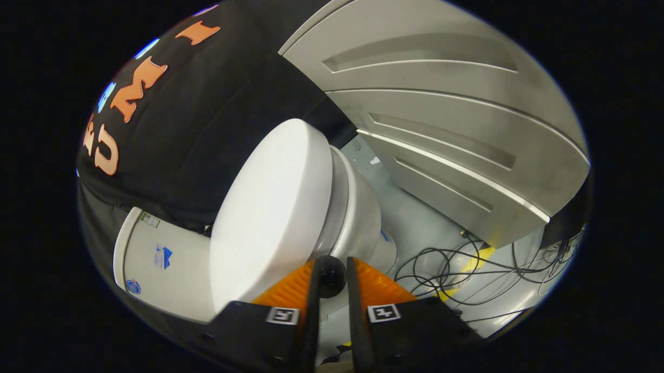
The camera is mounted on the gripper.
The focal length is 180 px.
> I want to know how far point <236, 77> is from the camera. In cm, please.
56.6 centimeters
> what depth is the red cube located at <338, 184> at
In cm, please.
I can't tell, because I don't see any red cube.
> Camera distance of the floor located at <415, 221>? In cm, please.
43.9 centimeters
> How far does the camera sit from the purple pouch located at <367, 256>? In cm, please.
This image doesn't seem to have a purple pouch in it.
